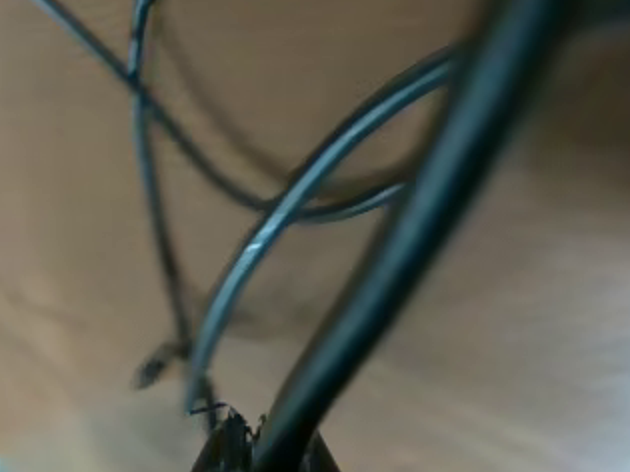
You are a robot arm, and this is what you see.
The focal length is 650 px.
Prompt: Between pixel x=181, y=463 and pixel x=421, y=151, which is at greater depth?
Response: Pixel x=181, y=463 sits farther back.

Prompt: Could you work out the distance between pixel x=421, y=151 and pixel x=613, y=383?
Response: Roughly 58 mm.

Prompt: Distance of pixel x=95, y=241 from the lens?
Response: 297 mm, roughly.

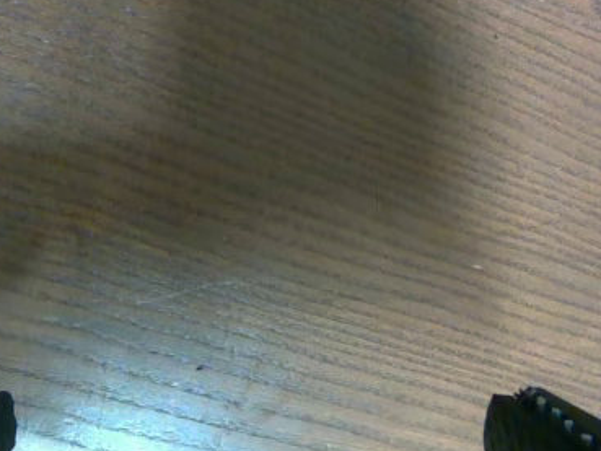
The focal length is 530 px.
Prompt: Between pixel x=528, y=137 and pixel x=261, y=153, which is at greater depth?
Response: Pixel x=528, y=137 sits farther back.

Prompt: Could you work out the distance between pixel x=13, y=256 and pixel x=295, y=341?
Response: Roughly 76 mm.

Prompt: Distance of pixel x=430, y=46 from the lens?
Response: 153 mm, roughly.

